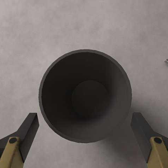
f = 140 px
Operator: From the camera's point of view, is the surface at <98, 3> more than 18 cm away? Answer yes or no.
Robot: yes
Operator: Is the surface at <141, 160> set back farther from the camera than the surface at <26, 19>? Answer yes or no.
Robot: no
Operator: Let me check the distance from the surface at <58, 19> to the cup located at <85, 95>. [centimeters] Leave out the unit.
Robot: 14
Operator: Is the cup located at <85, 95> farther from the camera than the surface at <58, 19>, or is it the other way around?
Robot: surface at <58, 19>
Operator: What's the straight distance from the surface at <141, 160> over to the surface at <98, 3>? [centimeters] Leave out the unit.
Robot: 25
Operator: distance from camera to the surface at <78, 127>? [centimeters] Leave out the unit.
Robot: 15
